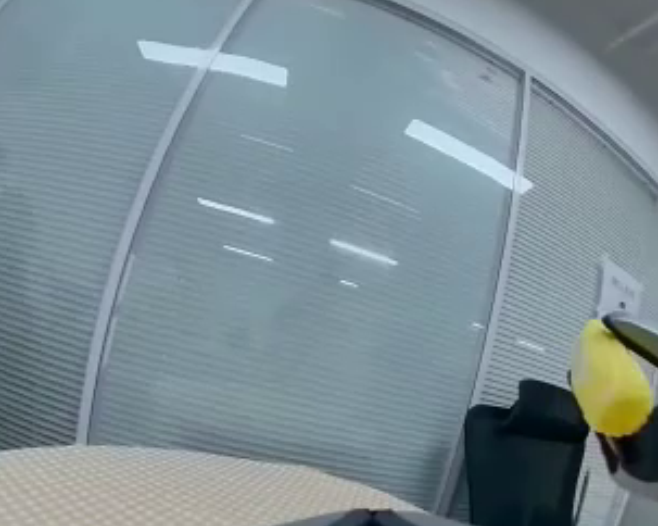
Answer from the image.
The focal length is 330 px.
Q: Which lies at a shorter distance from the camera: the point at [437, 209] or the point at [452, 422]? Reply in plain English.
A: The closer one is the point at [452, 422].
Q: As seen in the photo, which lies farther from the camera: the point at [550, 179] or the point at [309, 346]? Reply in plain English.
A: The point at [550, 179] is farther.
Q: How far would I have to move to get from the point at [309, 346] to the point at [452, 422] in a straight line? No need to be exact. Reply in plain English.
A: Roughly 0.51 m.
Q: The point at [163, 159] — depth? No need to be exact. Reply in plain English.
A: 0.90 m from the camera.
